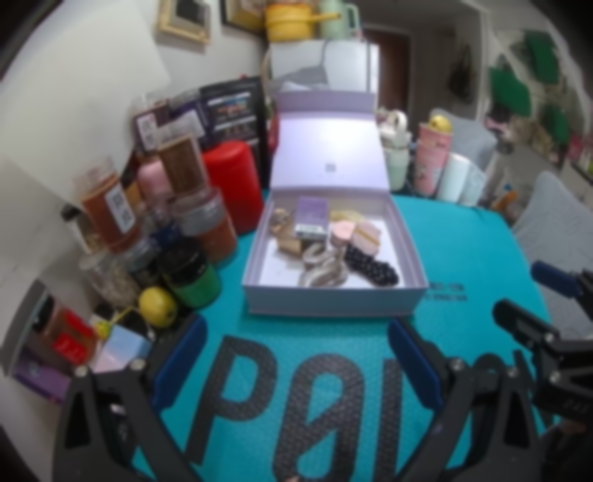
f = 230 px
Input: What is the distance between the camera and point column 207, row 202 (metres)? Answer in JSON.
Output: {"value_m": 0.293}
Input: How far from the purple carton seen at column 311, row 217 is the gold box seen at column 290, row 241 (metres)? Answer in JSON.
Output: {"value_m": 0.047}
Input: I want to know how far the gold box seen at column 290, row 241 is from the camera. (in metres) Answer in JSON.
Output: {"value_m": 0.337}
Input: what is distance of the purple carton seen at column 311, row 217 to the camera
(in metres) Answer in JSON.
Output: {"value_m": 0.336}
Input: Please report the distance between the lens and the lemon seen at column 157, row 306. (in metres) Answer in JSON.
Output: {"value_m": 0.251}
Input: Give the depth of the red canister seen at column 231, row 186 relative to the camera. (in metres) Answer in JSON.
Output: {"value_m": 0.340}
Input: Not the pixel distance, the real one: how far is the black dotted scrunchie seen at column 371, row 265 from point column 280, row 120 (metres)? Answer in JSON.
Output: {"value_m": 0.375}
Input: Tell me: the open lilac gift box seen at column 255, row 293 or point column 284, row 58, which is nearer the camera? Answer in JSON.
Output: {"value": "open lilac gift box seen at column 255, row 293"}
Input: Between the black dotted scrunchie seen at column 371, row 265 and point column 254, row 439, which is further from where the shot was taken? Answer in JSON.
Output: {"value": "black dotted scrunchie seen at column 371, row 265"}
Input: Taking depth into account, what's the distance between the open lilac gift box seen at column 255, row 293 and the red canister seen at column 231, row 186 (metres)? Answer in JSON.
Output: {"value_m": 0.181}
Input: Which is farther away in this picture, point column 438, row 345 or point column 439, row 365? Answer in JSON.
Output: {"value": "point column 438, row 345"}
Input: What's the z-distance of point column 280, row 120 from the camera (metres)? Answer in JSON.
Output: {"value_m": 0.453}
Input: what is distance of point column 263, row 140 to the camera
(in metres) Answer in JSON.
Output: {"value_m": 0.435}
